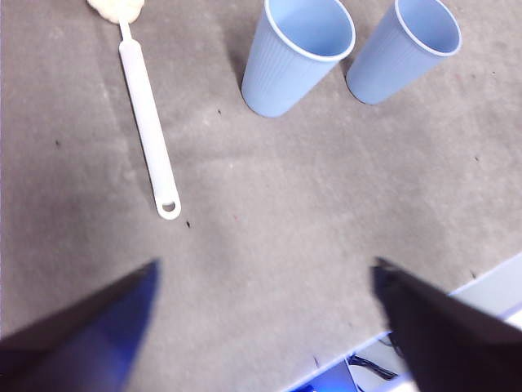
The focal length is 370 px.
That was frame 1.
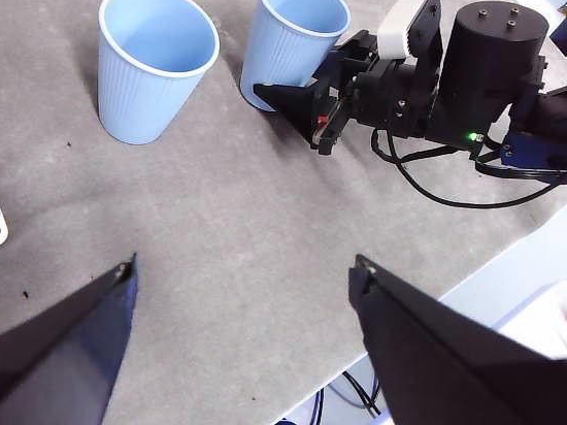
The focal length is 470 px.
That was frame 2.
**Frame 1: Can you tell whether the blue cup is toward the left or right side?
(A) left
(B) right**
(B) right

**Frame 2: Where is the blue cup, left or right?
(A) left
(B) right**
(A) left

